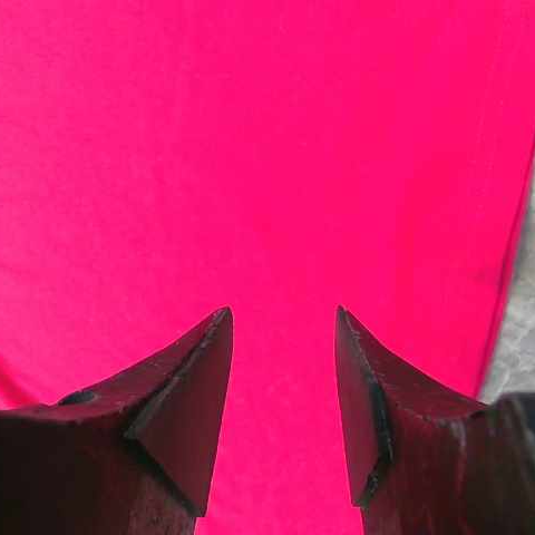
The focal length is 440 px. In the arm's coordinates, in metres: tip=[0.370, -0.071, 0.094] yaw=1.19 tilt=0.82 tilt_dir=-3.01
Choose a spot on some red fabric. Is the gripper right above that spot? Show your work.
Red fabric: at (153, 164)
Where the gripper would land: (360, 277)
Gap right in the picture ≈ -0.134 m
Gap up in the picture ≈ 0.056 m
Picture right, in the arm's axes = (cos(yaw), sin(yaw)) = (cos(1.19), sin(1.19)) = (0.372, 0.928)
Picture up, in the arm's axes = (-sin(yaw), cos(yaw)) = (-0.928, 0.372)
Move = gap right × picture right + gap up × picture up = -0.134 × (0.372, 0.928) + 0.056 × (-0.928, 0.372) = (-0.102, -0.104) m
Goal = tip + move = (0.370, -0.071) + (-0.102, -0.104) = (0.268, -0.175) m
Distance to move = √((-0.102)² + (-0.104)²) = 0.146 m
Lined up (within 0.02 m)? 0.146 ≥ 0.02, so no
